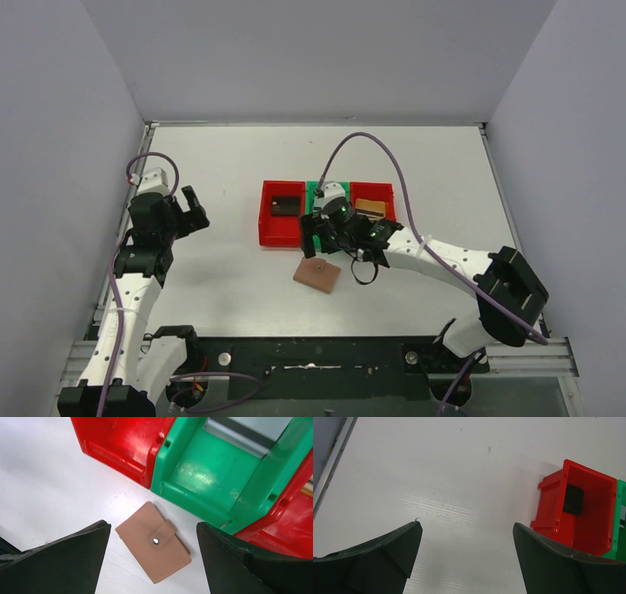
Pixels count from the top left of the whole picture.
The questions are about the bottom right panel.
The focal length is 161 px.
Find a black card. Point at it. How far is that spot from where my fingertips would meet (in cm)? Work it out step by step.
Where the fingertips would meet: pixel (466, 525), depth ≈ 14.9 cm
Black card: pixel (573, 499), depth ≈ 35.2 cm
Forward = object depth − fingertip depth = 35.2 − 14.9 = 20.3 cm
Right of the fingertips ≈ 23.0 cm
Down from the fingertips ≈ -3.4 cm
Straight-line distance = √(forward² + right² + down²) = √(20.3² + 23.0² + (-3.4)²) = 30.9 cm
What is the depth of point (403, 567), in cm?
11.3
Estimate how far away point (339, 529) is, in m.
0.272
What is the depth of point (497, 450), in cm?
35.3
